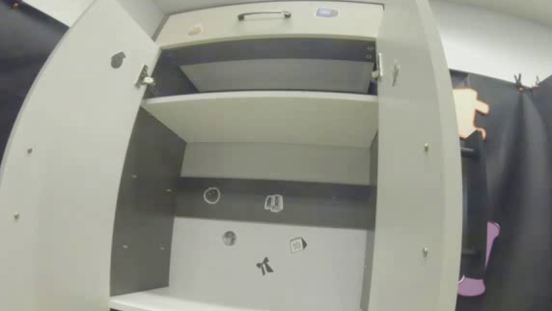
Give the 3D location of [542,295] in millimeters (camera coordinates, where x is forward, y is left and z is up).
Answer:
(663, -927, -466)

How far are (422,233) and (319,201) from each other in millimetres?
514

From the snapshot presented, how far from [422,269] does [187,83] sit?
746 millimetres

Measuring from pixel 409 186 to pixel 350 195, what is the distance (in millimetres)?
455

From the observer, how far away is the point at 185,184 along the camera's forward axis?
0.80 metres

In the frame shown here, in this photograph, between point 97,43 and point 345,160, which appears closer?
point 97,43

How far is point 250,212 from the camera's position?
74.7 cm

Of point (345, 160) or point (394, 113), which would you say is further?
point (345, 160)

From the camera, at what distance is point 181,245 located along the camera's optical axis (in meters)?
0.74

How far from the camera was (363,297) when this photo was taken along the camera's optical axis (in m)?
0.59

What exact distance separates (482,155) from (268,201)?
58.2 cm

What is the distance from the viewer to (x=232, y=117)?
0.66 m

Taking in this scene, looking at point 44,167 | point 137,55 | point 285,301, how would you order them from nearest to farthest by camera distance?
point 44,167 < point 137,55 < point 285,301

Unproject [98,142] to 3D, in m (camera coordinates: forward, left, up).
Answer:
(0.468, 0.298, 0.044)

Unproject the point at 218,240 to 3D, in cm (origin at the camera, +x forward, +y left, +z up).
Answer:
(73.3, 14.6, -23.3)

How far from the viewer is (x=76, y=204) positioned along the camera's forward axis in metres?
0.41

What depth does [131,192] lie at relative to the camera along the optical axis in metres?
0.57

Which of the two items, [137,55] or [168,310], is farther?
[137,55]

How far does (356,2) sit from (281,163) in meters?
0.49

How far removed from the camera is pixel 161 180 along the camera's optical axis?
2.306ft

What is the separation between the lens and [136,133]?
0.58 m

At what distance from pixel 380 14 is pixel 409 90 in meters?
0.40

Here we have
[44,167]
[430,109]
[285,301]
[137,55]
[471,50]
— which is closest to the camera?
[430,109]
